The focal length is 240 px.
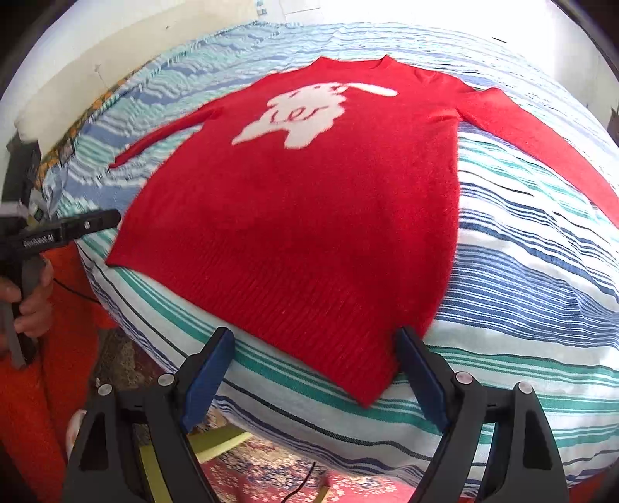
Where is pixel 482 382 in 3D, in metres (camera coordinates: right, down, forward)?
(0.085, 0.058, 0.085)

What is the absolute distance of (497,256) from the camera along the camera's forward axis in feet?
0.383

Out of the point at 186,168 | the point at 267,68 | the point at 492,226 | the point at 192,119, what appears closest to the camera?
the point at 492,226

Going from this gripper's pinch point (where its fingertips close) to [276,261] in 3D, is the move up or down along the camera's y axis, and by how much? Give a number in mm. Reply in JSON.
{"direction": "up", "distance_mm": 38}

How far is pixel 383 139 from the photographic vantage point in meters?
0.184

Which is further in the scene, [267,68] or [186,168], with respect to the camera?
[267,68]

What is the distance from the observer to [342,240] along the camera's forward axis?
5.60 inches

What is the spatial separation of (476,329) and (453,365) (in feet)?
0.076

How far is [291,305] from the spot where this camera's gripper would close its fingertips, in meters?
0.019

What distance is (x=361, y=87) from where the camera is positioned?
0.268m

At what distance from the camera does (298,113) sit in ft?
0.792

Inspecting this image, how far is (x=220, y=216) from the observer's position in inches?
6.84

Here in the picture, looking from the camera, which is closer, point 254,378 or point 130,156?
point 254,378

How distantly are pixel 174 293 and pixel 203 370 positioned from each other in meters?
0.099

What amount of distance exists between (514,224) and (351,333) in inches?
5.54

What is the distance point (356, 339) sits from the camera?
0.112 metres

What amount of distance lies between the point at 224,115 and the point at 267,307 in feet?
1.092

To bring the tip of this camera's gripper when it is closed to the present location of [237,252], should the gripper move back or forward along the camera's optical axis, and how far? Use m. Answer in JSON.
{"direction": "forward", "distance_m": 0.027}

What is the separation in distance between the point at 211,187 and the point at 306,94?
0.208 metres

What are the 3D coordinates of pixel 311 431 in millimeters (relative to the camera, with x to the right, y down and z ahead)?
(0, 85, 100)

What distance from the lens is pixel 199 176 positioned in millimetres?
213

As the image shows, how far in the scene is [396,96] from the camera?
0.235m

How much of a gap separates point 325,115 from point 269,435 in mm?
291

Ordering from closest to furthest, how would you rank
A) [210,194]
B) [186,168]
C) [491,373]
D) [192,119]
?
[491,373] < [210,194] < [186,168] < [192,119]

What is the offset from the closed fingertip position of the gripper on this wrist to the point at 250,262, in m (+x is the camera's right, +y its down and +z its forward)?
(-0.040, -0.038, 0.021)

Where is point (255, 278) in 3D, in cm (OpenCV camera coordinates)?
(-3.4, 0.8, 14.3)

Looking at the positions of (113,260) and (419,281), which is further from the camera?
(113,260)
